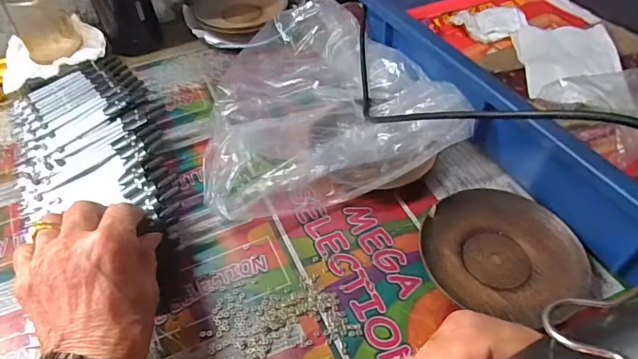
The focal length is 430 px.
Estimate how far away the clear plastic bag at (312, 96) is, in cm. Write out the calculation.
Opposite edges: (211, 122), (475, 122)
True span ≈ 25.9 cm
Span in the image = 475 - 211 = 264 px
Distance = focal length × true span / span in the image = 430 × 25.9 / 264 = 42.2 cm
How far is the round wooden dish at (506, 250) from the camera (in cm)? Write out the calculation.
Opposite edges: (422, 258), (589, 259)
True span ≈ 12.8 cm
Span in the image = √((589 - 422)² + (259 - 258)²) = 167 px
Distance = focal length × true span / span in the image = 430 × 12.8 / 167 = 33.0 cm
